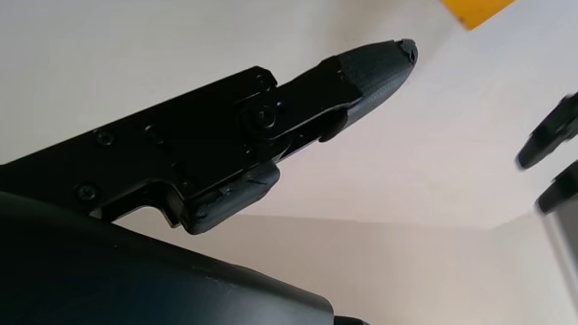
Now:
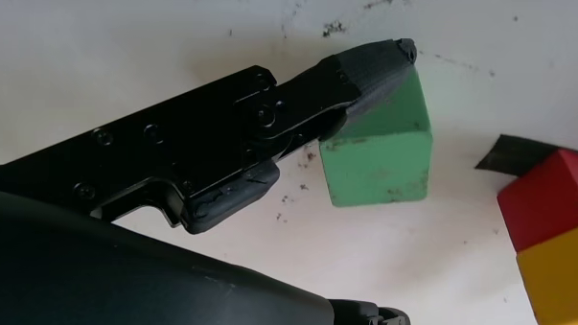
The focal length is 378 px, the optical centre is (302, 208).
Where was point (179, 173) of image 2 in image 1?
on the gripper
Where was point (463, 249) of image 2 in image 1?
out of view
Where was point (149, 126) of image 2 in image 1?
on the gripper
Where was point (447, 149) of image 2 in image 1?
out of view
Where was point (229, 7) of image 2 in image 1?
out of view
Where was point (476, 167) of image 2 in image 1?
out of view
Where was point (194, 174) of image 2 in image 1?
on the gripper
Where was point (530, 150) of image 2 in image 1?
out of view
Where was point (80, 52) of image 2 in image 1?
out of view
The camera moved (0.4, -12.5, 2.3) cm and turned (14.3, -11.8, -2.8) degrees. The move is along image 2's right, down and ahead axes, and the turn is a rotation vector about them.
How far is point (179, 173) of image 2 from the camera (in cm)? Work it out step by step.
In image 1: it moves with the camera, so can't triangulate
Depth by eye ~ 8.2 cm
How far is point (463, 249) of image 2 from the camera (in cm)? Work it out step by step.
In image 1: out of view, so can't triangulate
Depth by eye ~ 30.9 cm
